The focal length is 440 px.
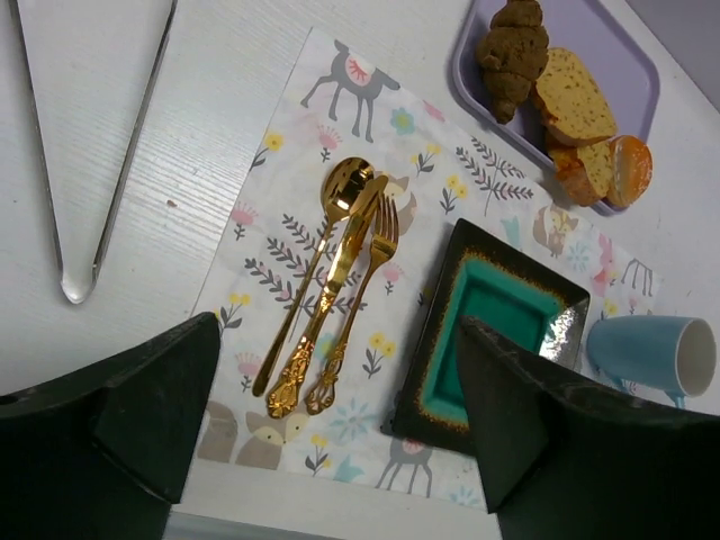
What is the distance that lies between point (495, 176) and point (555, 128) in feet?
0.236

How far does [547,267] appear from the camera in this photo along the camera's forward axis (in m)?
0.490

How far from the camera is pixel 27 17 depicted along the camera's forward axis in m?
0.279

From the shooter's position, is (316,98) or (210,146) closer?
(210,146)

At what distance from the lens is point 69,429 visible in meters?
0.072

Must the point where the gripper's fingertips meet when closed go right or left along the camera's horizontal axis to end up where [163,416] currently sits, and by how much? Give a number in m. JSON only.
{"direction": "left", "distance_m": 0.041}

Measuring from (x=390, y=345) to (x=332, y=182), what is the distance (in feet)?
0.505

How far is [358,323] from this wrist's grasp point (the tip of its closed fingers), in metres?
0.239

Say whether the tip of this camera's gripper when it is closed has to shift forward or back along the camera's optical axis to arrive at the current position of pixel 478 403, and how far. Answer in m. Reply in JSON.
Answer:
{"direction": "back", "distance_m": 0.027}

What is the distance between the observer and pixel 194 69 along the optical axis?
32.4 centimetres

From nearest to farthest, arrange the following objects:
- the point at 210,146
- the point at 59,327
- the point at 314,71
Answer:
the point at 59,327
the point at 210,146
the point at 314,71

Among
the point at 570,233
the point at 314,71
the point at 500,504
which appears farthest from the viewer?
the point at 570,233

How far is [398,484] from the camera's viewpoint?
40.7cm

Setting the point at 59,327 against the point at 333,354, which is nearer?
the point at 59,327

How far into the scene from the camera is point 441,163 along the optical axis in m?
0.427

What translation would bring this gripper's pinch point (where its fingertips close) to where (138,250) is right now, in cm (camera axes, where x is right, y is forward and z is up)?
(-14.4, 15.9, 3.4)

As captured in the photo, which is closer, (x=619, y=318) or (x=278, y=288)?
(x=278, y=288)

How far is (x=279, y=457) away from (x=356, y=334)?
0.118 metres

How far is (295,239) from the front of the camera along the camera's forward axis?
0.360m

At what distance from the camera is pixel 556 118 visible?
440mm

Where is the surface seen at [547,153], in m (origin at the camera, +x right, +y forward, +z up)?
(0.216, 0.484, 0.133)

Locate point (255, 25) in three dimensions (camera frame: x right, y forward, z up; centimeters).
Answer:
(-7.5, 34.5, 19.6)

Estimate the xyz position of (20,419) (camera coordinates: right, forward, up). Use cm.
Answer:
(-4.7, 6.2, -2.1)

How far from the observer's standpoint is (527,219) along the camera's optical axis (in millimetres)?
479

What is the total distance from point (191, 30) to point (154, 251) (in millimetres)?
165

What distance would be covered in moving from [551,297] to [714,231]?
1.321 ft

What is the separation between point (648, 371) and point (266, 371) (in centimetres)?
40.0
